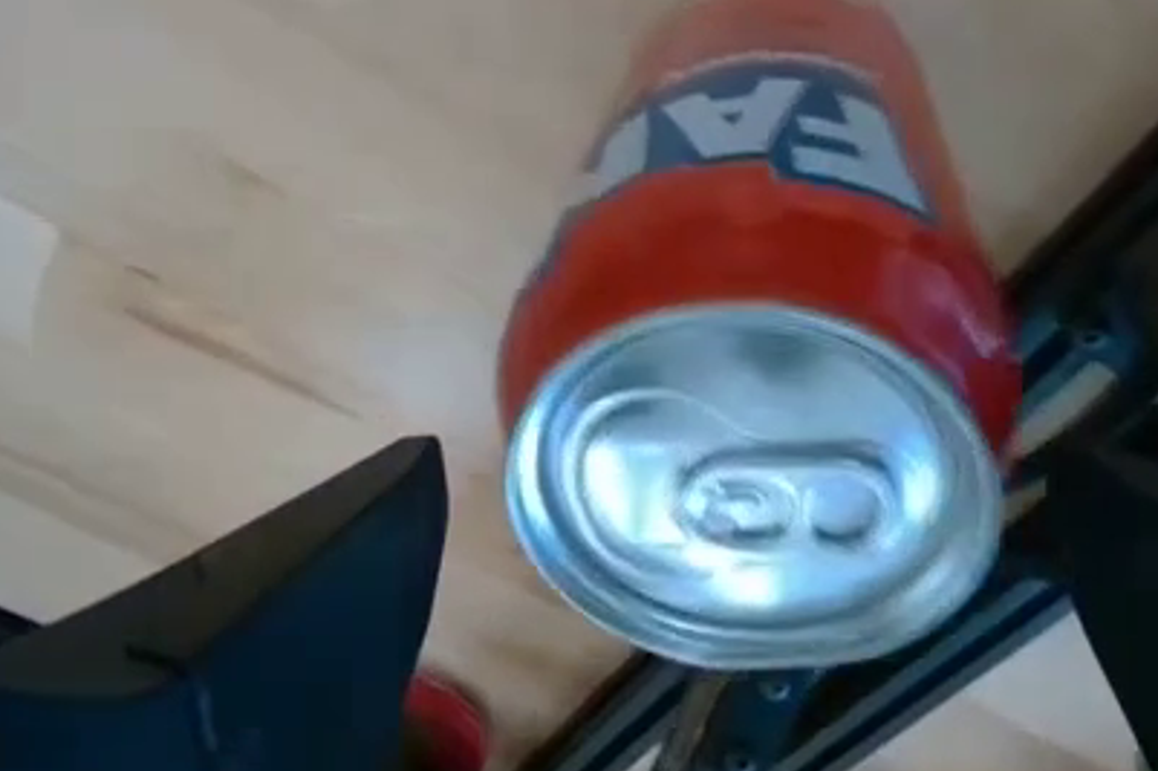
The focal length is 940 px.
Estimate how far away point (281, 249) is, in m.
0.243
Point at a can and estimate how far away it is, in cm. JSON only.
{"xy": [763, 385], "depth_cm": 9.6}
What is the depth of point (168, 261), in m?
0.250
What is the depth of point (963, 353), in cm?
9.7
